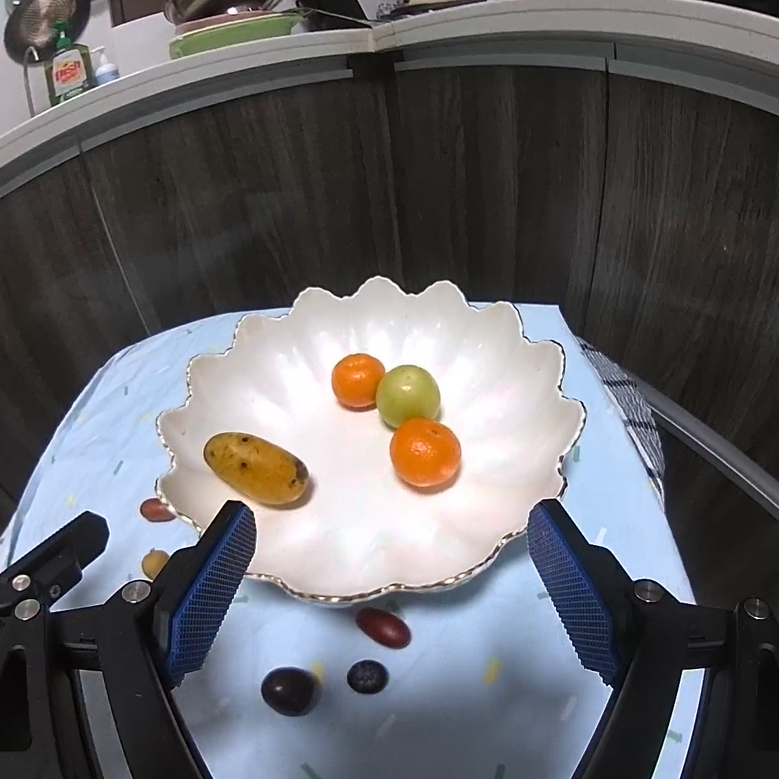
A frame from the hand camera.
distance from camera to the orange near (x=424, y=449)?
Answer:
roughly 10.2 in
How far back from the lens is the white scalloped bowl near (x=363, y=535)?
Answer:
roughly 10.1 in
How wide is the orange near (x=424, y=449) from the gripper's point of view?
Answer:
roughly 1.8 in
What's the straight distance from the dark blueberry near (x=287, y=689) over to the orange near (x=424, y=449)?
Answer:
roughly 6.5 in
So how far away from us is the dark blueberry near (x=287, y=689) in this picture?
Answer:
roughly 6.8 in
